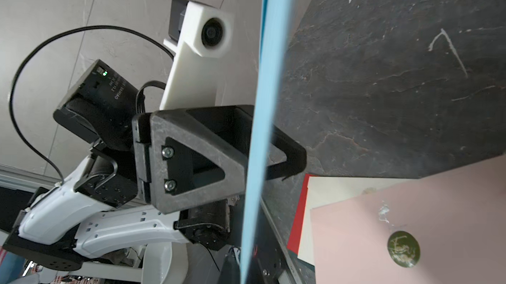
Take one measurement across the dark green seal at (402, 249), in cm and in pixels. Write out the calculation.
Physical span ≈ 2.9 cm
Edge pixels: (393, 259), (414, 238)
Span in pixels = sqrt((414 - 393)^2 + (259 - 238)^2) = 30 px
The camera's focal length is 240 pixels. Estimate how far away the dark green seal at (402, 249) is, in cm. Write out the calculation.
Depth = focal length * physical span / span in pixels = 240 * 2.9 / 30 = 23.2 cm
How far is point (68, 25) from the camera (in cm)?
53.0
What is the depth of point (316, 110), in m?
0.418
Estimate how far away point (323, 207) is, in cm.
33.1
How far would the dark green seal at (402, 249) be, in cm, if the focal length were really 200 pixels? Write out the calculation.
Depth = focal length * physical span / span in pixels = 200 * 2.9 / 30 = 19.3 cm
